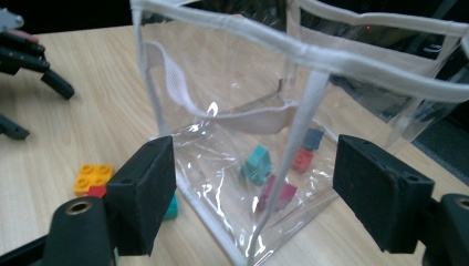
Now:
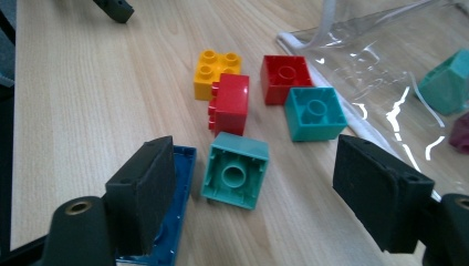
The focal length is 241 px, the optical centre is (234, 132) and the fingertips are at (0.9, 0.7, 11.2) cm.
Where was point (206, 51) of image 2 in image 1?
[84, 166]
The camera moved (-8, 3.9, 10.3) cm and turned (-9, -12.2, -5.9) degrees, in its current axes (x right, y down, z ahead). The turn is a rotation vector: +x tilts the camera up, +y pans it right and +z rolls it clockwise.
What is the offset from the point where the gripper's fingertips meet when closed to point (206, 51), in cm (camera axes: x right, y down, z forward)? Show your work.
Match in image 1: (84, 166)
Lens distortion: small
Corrected for the turn = (84, 166) rotated by (9, 12.2, 5.9) degrees = (148, 115)
Disparity in y = 115 - 51 = 64 px
Pixels from centre = 115 - 132 = -17 px
Depth = (focal length · move down - pixels from centre · move ahead) / disparity = (241 · 3.9 - (-17) · 10.3) / 64 = (939.9 - (-175.1)) / 64 = 1115 / 64 = 17.4 cm
Right of the camera = (x - centre x) · depth / focal length = (206 - 234) · 17.4 / 241 = -2.0 cm
Down from the camera = (y - centre y) · depth / focal length = (51 - 132) · 17.4 / 241 = -5.8 cm
From the fingertips = (right, down, depth) - fingertips = (-2.0, -5.8, 17.4) - (0.9, 0.7, 11.2) = (-2.9, -6.5, 6.2) cm
Is that point where the fingertips would close? no
